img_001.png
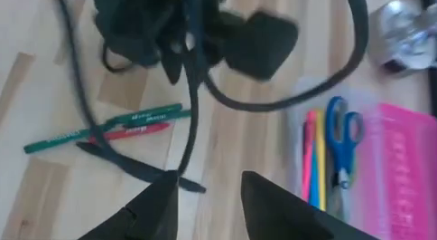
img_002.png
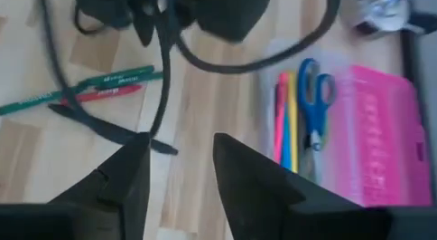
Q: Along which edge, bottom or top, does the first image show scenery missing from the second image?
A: top
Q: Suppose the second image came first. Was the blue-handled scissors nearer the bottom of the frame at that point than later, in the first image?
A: no
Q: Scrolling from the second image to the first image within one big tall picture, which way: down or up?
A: up
